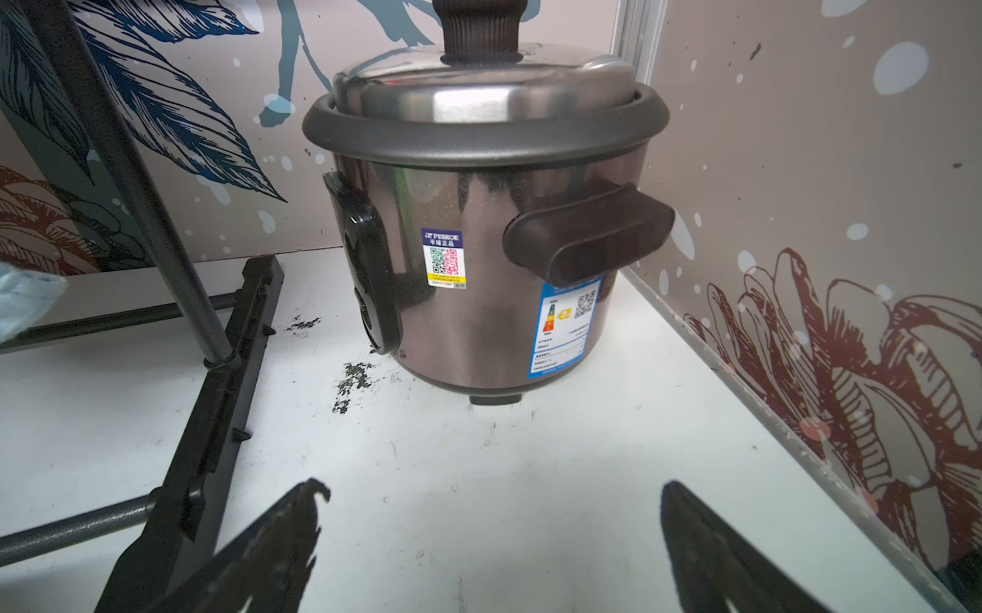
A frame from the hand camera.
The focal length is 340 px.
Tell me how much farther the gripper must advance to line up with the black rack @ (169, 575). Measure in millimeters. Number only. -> 21
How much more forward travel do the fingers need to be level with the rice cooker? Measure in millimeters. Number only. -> 88
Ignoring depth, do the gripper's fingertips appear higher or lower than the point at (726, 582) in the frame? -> higher
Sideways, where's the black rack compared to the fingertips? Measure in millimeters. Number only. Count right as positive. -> -141
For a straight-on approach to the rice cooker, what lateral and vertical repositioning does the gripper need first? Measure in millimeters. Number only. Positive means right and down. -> -2, -82
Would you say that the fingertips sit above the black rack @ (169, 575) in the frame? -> yes
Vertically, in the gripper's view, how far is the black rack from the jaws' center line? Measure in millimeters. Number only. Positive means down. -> 80
